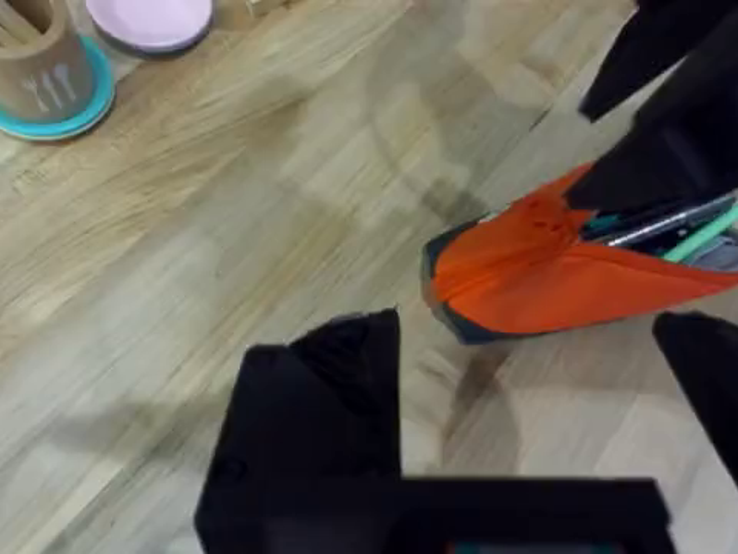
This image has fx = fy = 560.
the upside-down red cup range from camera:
not in view
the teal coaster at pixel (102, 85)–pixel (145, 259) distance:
11.5 centimeters
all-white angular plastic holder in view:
N
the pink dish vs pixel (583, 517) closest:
pixel (583, 517)
